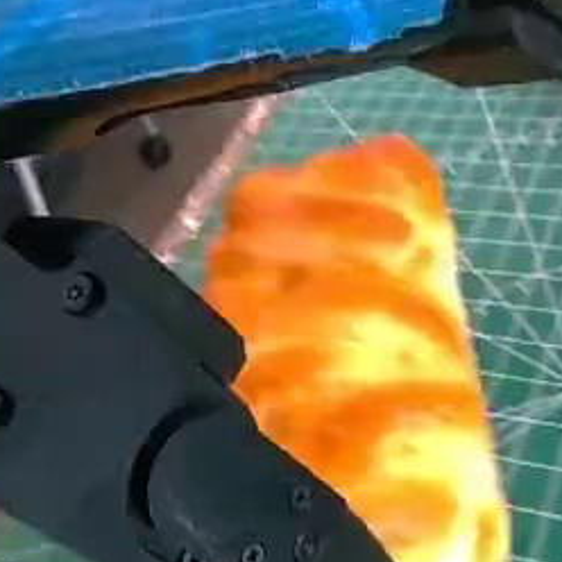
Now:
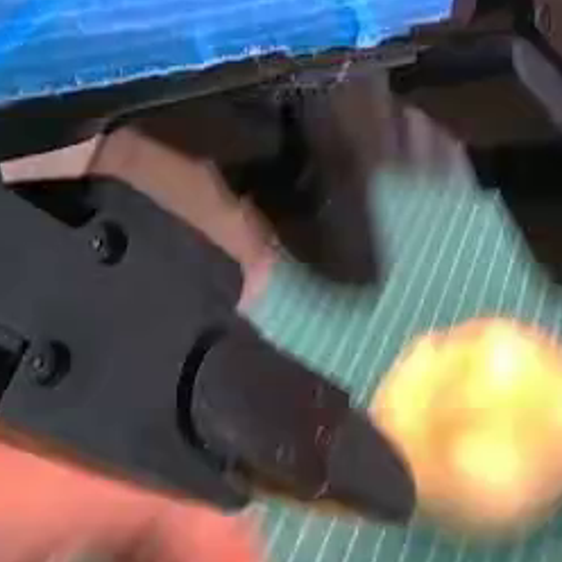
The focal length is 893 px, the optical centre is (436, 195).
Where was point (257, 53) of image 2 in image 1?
on the gripper
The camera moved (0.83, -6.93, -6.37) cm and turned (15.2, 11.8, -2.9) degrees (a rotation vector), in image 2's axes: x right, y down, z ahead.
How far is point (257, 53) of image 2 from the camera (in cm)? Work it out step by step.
Same point in image 1: it moves with the camera, so can't triangulate
Estimated depth ≈ 7.1 cm
